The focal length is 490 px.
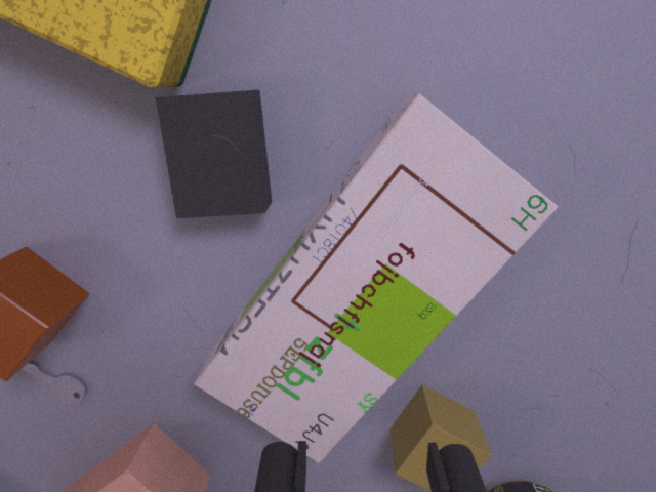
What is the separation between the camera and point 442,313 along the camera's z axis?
227mm

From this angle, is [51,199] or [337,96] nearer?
[337,96]

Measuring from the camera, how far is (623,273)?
0.251m

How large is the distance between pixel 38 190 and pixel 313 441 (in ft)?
0.618

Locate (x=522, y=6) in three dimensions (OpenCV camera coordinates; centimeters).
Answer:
(8.5, -10.4, 21.5)

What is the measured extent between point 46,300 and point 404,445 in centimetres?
19.4

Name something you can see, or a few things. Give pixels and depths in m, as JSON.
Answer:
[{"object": "key", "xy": [60, 383], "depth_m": 0.281}, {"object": "cube", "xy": [32, 308], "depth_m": 0.230}, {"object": "block", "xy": [215, 153], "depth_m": 0.217}, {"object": "box", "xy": [373, 279], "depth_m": 0.223}]

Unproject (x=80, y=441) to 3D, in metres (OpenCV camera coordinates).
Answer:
(-0.149, 0.117, 0.297)

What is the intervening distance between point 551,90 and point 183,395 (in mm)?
250

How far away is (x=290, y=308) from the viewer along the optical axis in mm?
229

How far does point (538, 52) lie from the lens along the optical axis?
0.221m

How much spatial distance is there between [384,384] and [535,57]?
16.6 centimetres

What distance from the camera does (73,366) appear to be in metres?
0.281

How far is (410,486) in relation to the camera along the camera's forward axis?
0.979 ft

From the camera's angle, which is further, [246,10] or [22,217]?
[22,217]

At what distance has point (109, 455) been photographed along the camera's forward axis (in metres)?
0.299

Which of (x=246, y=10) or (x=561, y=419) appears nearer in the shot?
(x=246, y=10)

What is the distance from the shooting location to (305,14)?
219 millimetres
